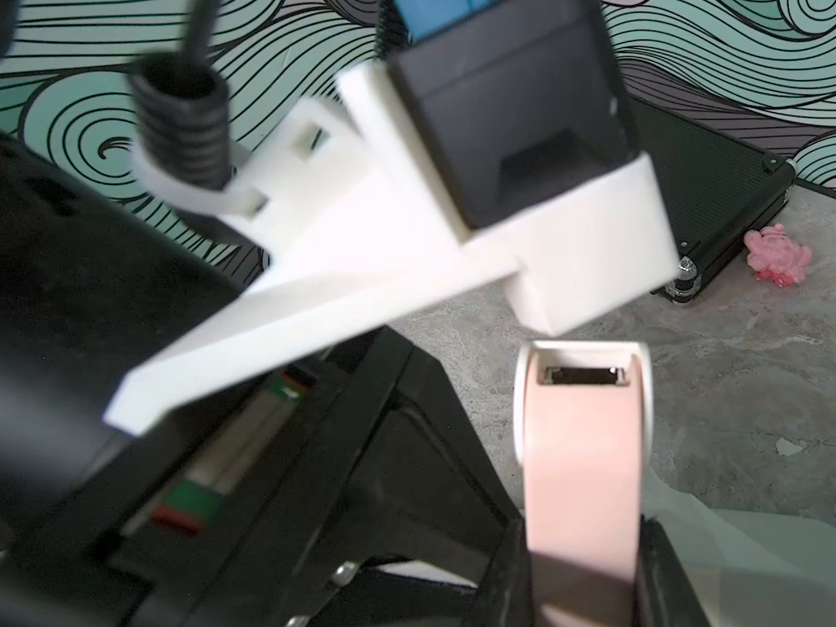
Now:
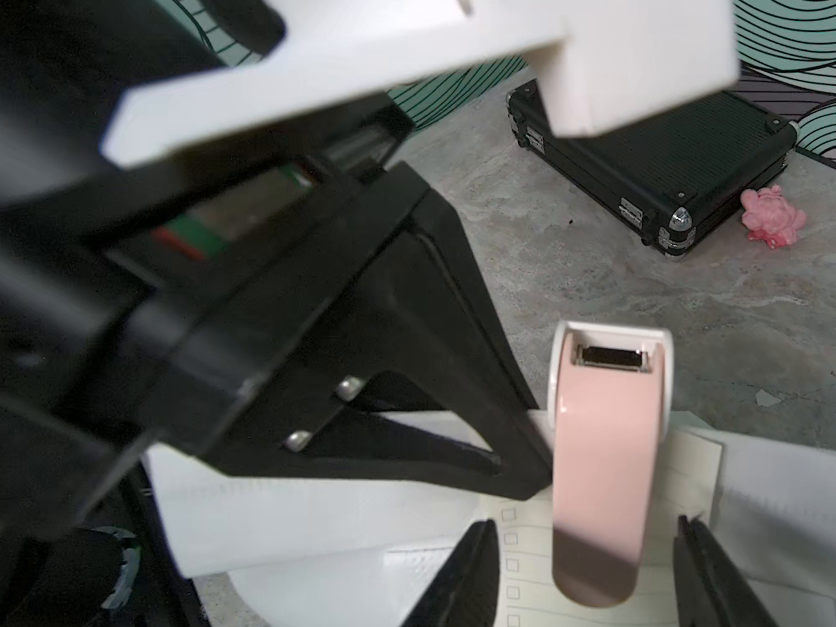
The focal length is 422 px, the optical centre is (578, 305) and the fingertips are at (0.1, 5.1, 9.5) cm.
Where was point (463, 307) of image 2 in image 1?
[451, 464]
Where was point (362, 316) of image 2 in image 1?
[353, 516]
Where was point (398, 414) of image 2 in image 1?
[394, 565]
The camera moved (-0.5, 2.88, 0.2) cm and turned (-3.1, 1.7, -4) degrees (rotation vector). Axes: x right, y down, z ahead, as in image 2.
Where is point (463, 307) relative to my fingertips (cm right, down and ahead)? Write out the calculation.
In image 1: (451, 464)
Lens distortion: small
With the camera's turn undone = (451, 464) rotated by (3.1, -1.7, 4) degrees = (430, 430)
Parallax in y = 430 - 307 = 123 px
Pixels from centre = 430 - 305 = 125 px
Depth = (focal length * move down - pixels from centre * move ahead) / parallax = (422 * 2.88 - 125 * 0.2) / 123 = (1215.36 - 25) / 123 = 1190.36 / 123 = 9.7 cm
Right of the camera = (x - centre x) * depth / focal length = (463 - 578) * 9.7 / 422 = -2.6 cm
Down from the camera = (y - centre y) * depth / focal length = (307 - 305) * 9.7 / 422 = 0.0 cm
From the fingertips = (right, down, depth) - fingertips = (-2.6, 0.0, 9.7) - (0.1, 5.1, 9.5) = (-2.7, -5.1, 0.2) cm
Would closing now pinch that exact spot? no
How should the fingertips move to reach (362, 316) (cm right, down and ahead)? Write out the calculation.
In image 1: (353, 516)
Lens distortion: small
With the camera's turn undone = (353, 516) rotated by (3.1, -1.7, 4) degrees = (329, 475)
Parallax in y = 475 - 316 = 159 px
Pixels from centre = 475 - 305 = 170 px
Depth = (focal length * move down - pixels from centre * move ahead) / parallax = (422 * 2.88 - 170 * 0.2) / 159 = (1215.36 - 34) / 159 = 1181.36 / 159 = 7.4 cm
Right of the camera = (x - centre x) * depth / focal length = (362 - 578) * 7.4 / 422 = -3.8 cm
Down from the camera = (y - centre y) * depth / focal length = (316 - 305) * 7.4 / 422 = 0.2 cm
From the fingertips = (right, down, depth) - fingertips = (-3.8, 0.2, 7.4) - (0.1, 5.1, 9.5) = (-3.9, -4.9, -2.1) cm
Would closing now pinch that exact spot? no
